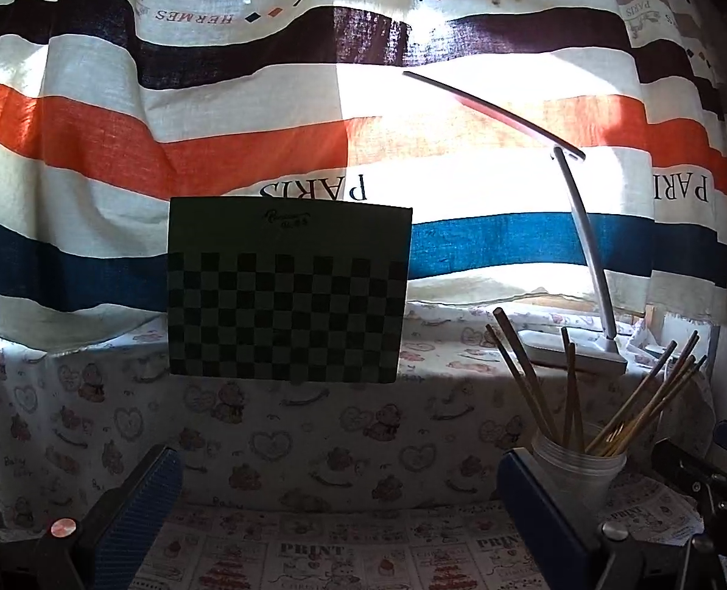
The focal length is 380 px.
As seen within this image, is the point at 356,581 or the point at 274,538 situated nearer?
the point at 356,581

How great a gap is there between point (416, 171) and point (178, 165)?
0.26 metres

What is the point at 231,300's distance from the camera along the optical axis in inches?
9.88

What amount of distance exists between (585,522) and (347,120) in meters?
0.41

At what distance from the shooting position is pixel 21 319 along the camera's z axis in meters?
0.23

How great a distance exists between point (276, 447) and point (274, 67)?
337 mm

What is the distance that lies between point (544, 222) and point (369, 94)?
0.25 meters

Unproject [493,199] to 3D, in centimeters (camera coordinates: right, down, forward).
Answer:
(15.6, -11.6, 42.0)

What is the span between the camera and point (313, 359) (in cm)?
26.8

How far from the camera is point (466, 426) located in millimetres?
322

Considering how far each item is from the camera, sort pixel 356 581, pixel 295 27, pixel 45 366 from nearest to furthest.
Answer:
pixel 356 581 → pixel 45 366 → pixel 295 27

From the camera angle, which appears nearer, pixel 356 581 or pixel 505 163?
pixel 356 581

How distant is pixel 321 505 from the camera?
306mm

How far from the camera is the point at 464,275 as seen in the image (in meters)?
0.43

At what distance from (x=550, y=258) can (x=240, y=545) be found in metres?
0.46

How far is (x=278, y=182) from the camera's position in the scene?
384mm

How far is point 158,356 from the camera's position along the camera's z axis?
277 millimetres

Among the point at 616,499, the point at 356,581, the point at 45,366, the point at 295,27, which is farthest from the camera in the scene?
the point at 616,499

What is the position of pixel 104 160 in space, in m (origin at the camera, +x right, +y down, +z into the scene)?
(-0.222, -0.127, 0.256)

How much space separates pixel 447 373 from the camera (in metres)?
0.32

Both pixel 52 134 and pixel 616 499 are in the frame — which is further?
pixel 616 499

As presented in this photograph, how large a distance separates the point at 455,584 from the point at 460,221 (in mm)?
368

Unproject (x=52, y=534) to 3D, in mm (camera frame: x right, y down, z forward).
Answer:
(-67, 50, 46)
